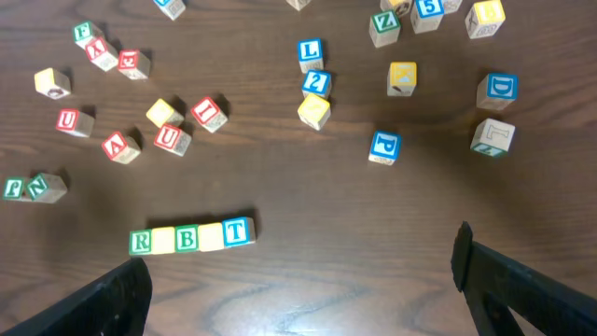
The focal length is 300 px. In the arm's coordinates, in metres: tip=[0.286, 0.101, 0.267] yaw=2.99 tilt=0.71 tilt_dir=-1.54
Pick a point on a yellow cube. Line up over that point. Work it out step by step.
Yellow cube: at (313, 110)
Spot straight below the gripper: (332, 258)
Gap right in the image ≈ -0.017 m
Gap up in the image ≈ 0.173 m
Image right, in the arm's axes = (cos(yaw), sin(yaw)) = (cos(2.99), sin(2.99)) = (-0.989, 0.151)
Image up, in the arm's axes = (-sin(yaw), cos(yaw)) = (-0.151, -0.989)
Move = gap right × image right + gap up × image up = -0.017 × (-0.989, 0.151) + 0.173 × (-0.151, -0.989) = (-0.009, -0.174) m
Target = tip + move = (0.286, 0.101) + (-0.009, -0.174) = (0.277, -0.073) m
Distance to move = √((-0.009)² + (-0.174)²) = 0.174 m
Lined up before moving (within 0.02 m)? 0.174 ≥ 0.02, so no
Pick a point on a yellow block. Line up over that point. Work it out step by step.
Yellow block: at (162, 234)
Spot straight below the gripper: (332, 258)
Gap right in the image ≈ -0.201 m
Gap up in the image ≈ 0.025 m
Image right, in the arm's axes = (cos(yaw), sin(yaw)) = (cos(2.99), sin(2.99)) = (-0.989, 0.151)
Image up, in the arm's axes = (-sin(yaw), cos(yaw)) = (-0.151, -0.989)
Move = gap right × image right + gap up × image up = -0.201 × (-0.989, 0.151) + 0.025 × (-0.151, -0.989) = (0.195, -0.055) m
Target = tip + move = (0.286, 0.101) + (0.195, -0.055) = (0.481, 0.046) m
Distance to move = √(0.195² + (-0.055)²) = 0.203 m
Lined up before moving (within 0.02 m)? 0.203 ≥ 0.02, so no
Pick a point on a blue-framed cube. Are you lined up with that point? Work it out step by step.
Blue-framed cube: at (384, 152)
Spot straight below the gripper: (332, 258)
Gap right in the image ≈ 0.063 m
Gap up in the image ≈ 0.118 m
Image right, in the arm's axes = (cos(yaw), sin(yaw)) = (cos(2.99), sin(2.99)) = (-0.989, 0.151)
Image up, in the arm's axes = (-sin(yaw), cos(yaw)) = (-0.151, -0.989)
Move = gap right × image right + gap up × image up = 0.063 × (-0.989, 0.151) + 0.118 × (-0.151, -0.989) = (-0.080, -0.107) m
Target = tip + move = (0.286, 0.101) + (-0.080, -0.107) = (0.206, -0.006) m
Distance to move = √((-0.080)² + (-0.107)²) = 0.134 m
Lined up (within 0.02 m)? 0.134 ≥ 0.02, so no
